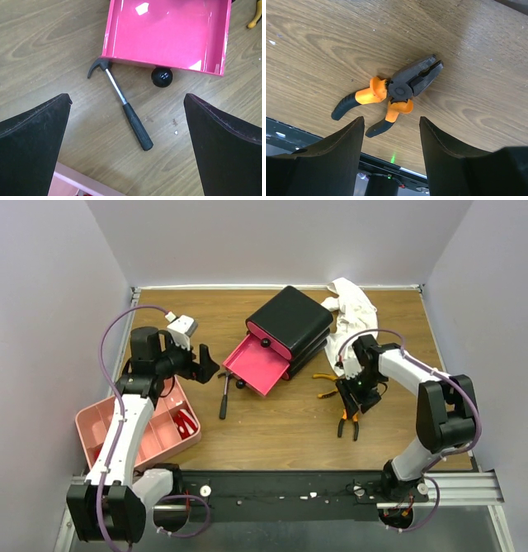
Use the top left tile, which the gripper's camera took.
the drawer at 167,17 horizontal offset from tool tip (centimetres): right: 5.8
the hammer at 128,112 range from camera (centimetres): 32.9
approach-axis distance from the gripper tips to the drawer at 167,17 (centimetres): 18.7
